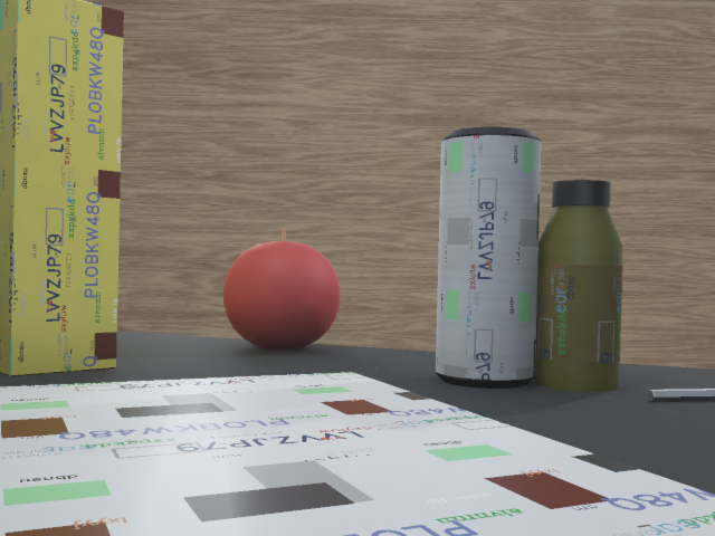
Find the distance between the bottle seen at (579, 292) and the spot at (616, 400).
5.7 centimeters

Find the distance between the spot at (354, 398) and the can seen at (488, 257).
10.0 centimeters

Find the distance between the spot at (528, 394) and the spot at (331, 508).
20.5 centimeters

